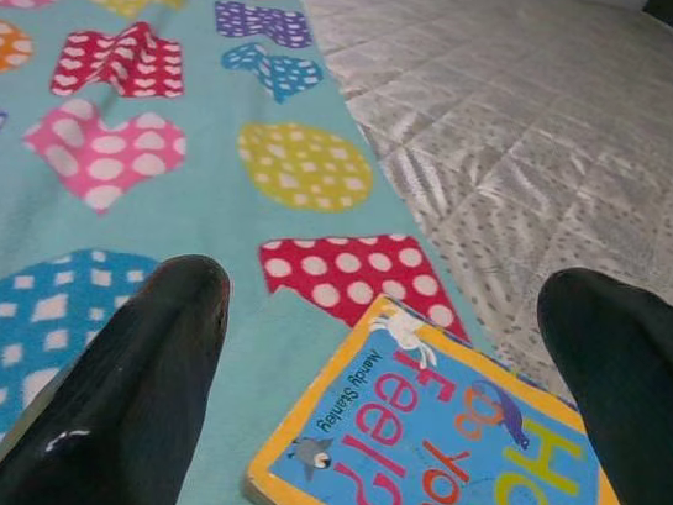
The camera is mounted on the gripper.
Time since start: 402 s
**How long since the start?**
402 s

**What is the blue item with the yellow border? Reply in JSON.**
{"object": "children's book"}

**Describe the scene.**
A children's book with a blue cover and yellow border lies on a teal cloth printed with colourful patterned shapes such as hearts and ovals. Beside the cloth is a shiny, pale quilted surface. Two dark gripper fingers reach in from the left and right edges.

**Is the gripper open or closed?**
Open

**Which has more distance from the camera: the book at 450,463 or the surface at 357,77?**
The surface at 357,77.

